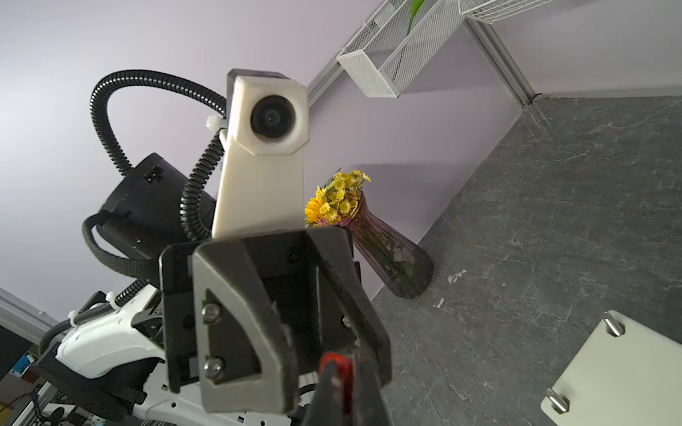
<question>Looking at this photo, what's the depth of pixel (320,410)?</question>
<answer>The depth is 0.079 m.</answer>
<question>Okay, how far behind pixel (175,355) does pixel (160,67) sit?</question>
<answer>0.455 m, approximately.</answer>
<question>Estimate depth: pixel (549,175).</question>
<answer>The camera is 0.625 m from pixel (549,175).</answer>
<question>Who's closer to the camera, pixel (500,252) or pixel (75,360)?</question>
<answer>That's pixel (75,360).</answer>
<question>I'd like the distance from the camera to pixel (527,277).</question>
<answer>Depth: 0.538 m.</answer>
<question>how far pixel (175,355) from pixel (549,175)</question>
<answer>About 0.660 m, straight-line.</answer>
